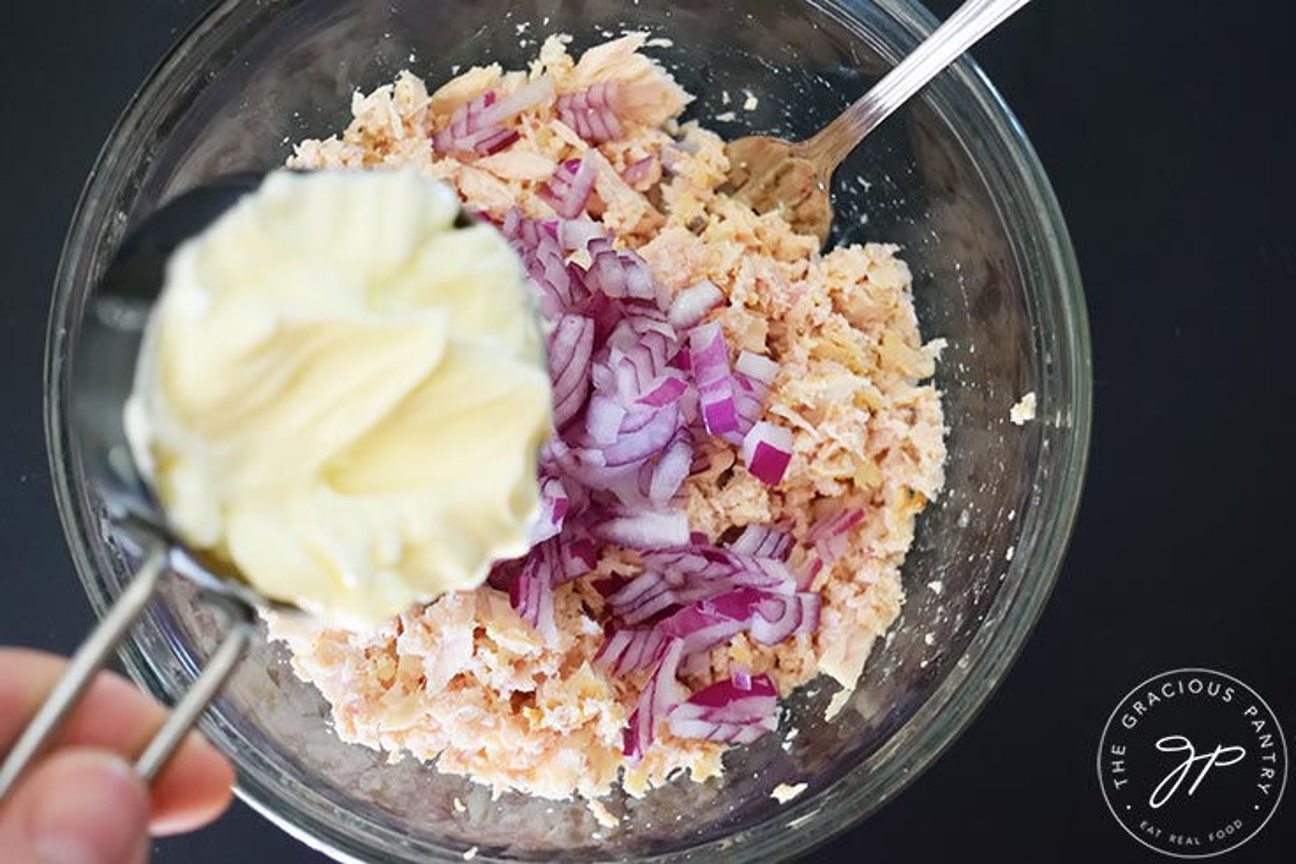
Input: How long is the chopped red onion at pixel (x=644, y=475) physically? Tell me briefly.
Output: I'd put the chopped red onion at pixel (x=644, y=475) at 14.2 cm.
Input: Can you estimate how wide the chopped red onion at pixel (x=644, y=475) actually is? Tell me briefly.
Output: Something like 6.8 cm.
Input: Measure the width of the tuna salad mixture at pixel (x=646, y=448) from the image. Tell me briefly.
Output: Around 16.2 cm across.
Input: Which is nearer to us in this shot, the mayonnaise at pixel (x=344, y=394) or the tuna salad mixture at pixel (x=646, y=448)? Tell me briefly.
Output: Going with the mayonnaise.
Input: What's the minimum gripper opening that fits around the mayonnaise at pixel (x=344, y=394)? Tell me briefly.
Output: I'd estimate 6.7 cm.
